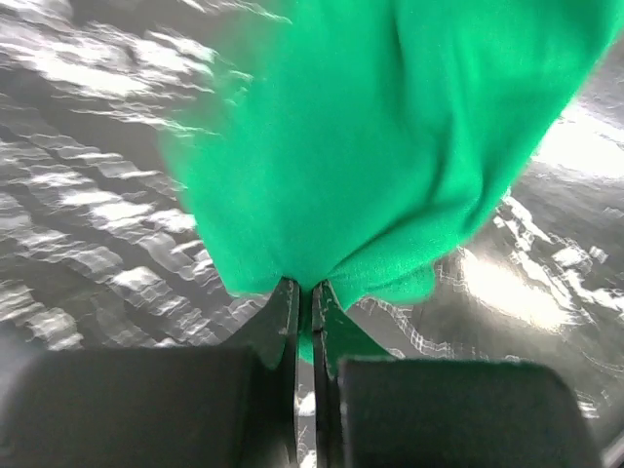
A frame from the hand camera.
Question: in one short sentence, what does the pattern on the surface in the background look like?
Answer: it's dark grey with streaky, broken white patches all over.

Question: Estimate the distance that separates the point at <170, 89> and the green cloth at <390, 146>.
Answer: Approximately 168 mm

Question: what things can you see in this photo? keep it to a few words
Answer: a green cloth, black gripper fingers, a dark surface

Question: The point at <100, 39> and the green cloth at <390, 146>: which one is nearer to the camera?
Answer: The green cloth at <390, 146>

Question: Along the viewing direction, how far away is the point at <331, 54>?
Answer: Approximately 233 mm

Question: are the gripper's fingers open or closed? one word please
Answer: closed

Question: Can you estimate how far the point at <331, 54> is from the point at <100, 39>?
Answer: Approximately 178 mm

